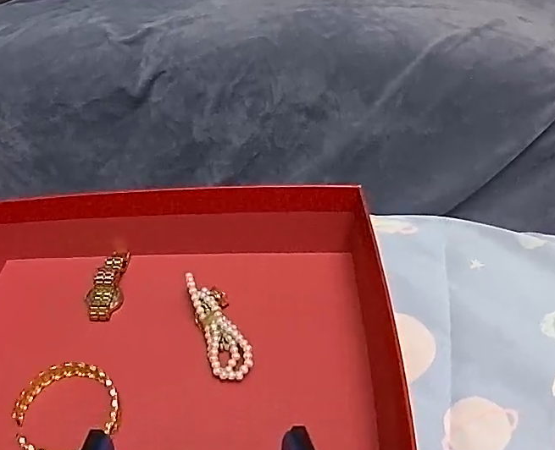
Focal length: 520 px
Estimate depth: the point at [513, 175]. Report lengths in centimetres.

around 73.3 centimetres

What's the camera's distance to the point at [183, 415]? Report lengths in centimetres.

around 23.2 centimetres

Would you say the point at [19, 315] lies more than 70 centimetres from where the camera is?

no

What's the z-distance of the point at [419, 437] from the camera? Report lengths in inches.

around 8.7 inches

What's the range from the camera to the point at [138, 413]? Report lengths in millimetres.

around 232 millimetres

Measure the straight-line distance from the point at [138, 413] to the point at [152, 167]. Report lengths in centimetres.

around 64.6 centimetres

